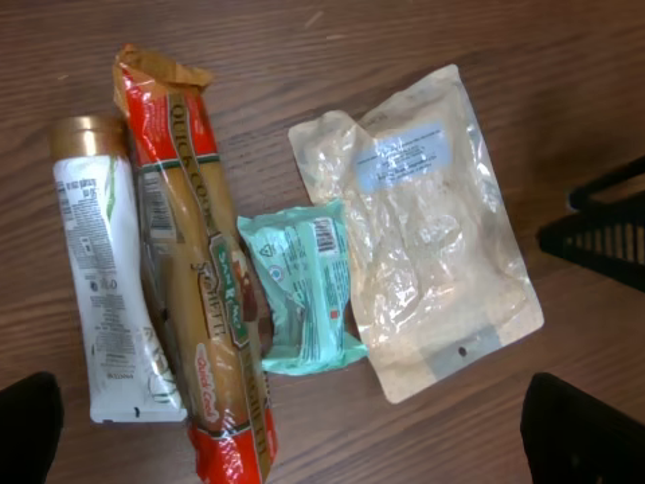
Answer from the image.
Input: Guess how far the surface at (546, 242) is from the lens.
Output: 286 mm
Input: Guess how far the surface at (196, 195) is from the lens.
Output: 271 mm
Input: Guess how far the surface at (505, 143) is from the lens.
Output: 393 mm
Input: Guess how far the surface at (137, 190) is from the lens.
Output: 281 mm
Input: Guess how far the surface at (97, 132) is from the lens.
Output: 268 mm
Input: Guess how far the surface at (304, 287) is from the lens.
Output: 316 mm
